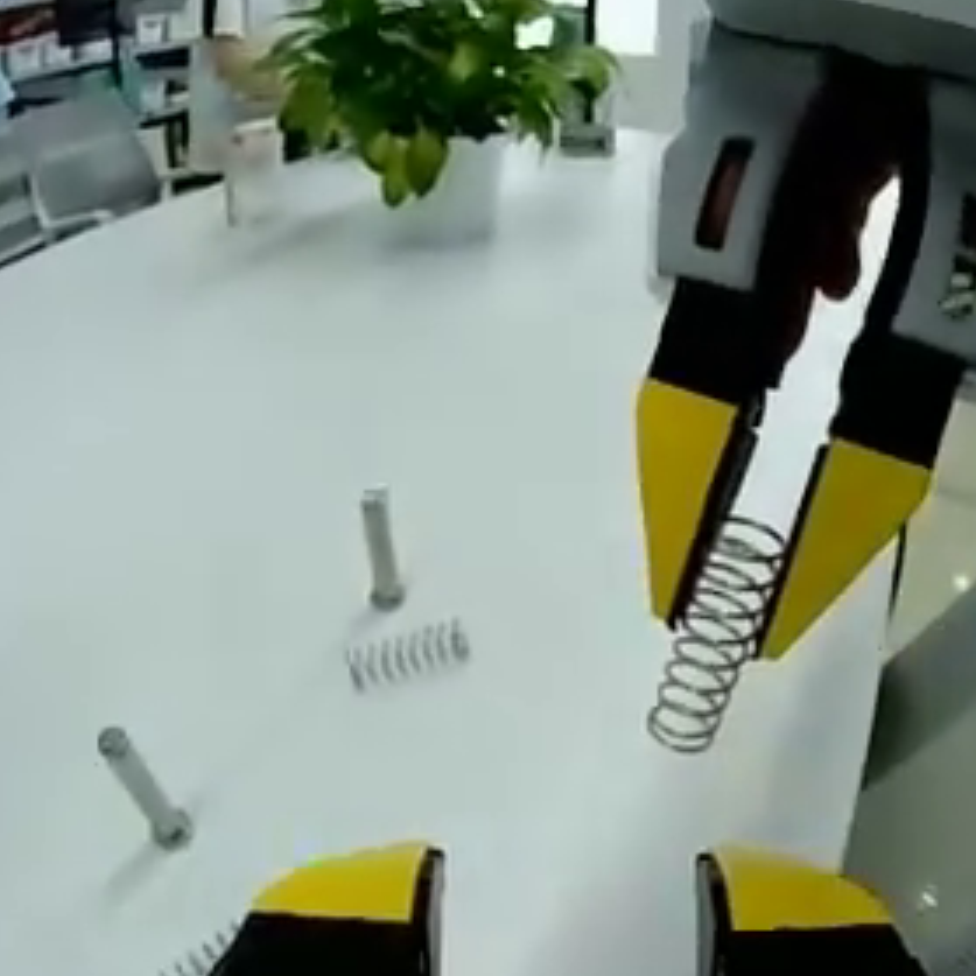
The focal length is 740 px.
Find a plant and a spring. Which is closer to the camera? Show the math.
Plant: pixel (397, 64), depth ≈ 62.7 cm
Spring: pixel (411, 655), depth ≈ 30.3 cm
Comparison: 30.3 < 62.7
Closer to the camera: spring
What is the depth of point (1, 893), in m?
0.185
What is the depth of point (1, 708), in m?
0.252
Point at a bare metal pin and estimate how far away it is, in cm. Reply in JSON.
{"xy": [169, 823], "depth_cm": 21.5}
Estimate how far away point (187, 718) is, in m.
0.267
